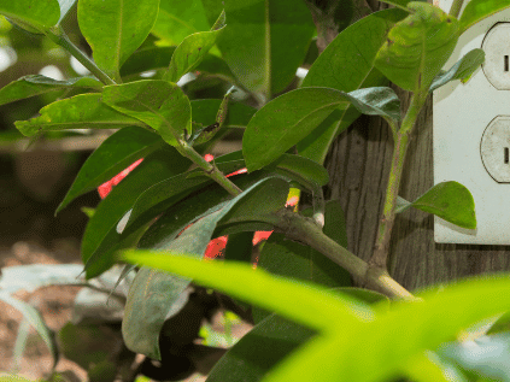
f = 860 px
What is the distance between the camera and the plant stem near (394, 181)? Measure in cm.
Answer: 31.4 centimetres
